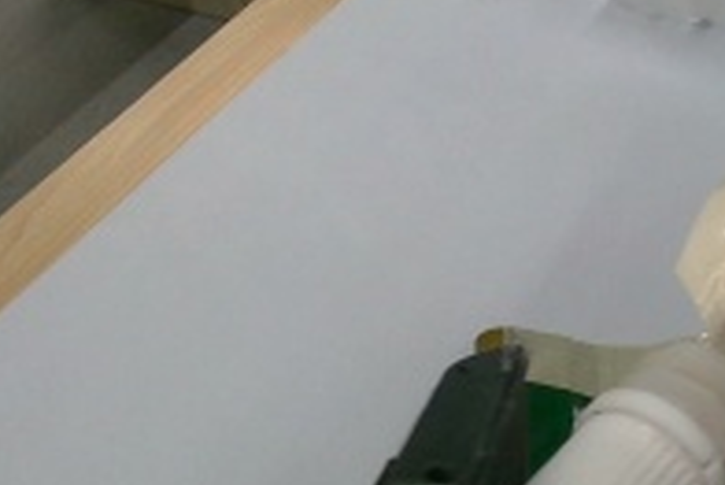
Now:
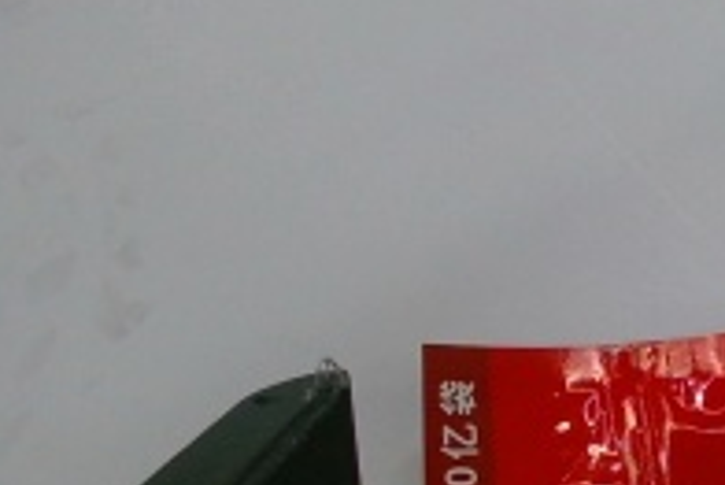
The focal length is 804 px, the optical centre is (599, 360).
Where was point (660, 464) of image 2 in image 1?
out of view
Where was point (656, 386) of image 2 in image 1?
out of view
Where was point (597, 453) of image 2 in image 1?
out of view
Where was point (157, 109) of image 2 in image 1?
out of view
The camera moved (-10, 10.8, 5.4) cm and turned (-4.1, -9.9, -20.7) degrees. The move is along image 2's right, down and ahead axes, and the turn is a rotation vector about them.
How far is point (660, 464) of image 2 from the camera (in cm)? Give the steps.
Same point in image 1: out of view, so can't triangulate
Estimated depth ~ 16.5 cm
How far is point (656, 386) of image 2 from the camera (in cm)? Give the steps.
Same point in image 1: out of view, so can't triangulate
Estimated depth ~ 17.4 cm
